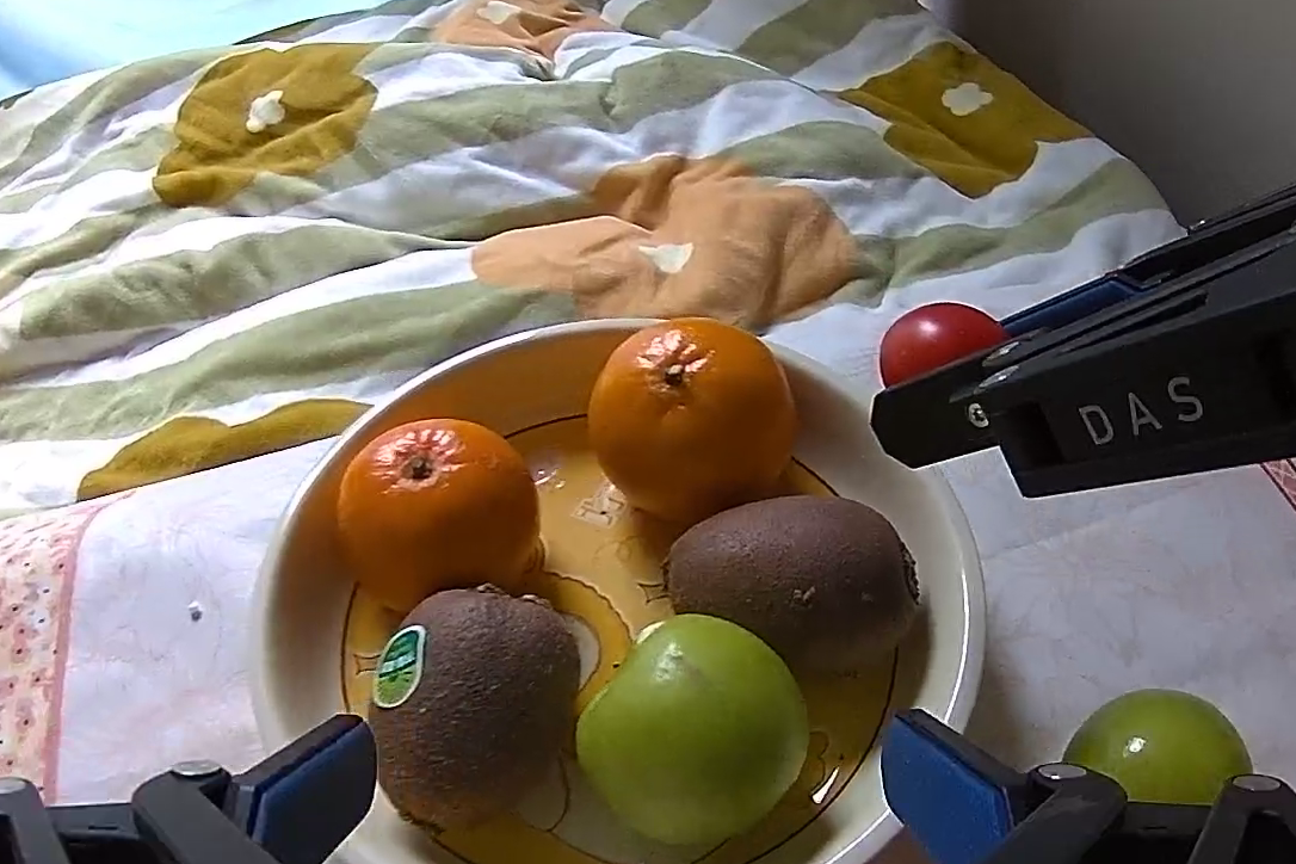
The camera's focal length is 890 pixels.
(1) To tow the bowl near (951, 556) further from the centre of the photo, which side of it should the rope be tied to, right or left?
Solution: right
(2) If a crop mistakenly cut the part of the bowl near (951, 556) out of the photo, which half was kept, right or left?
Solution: left
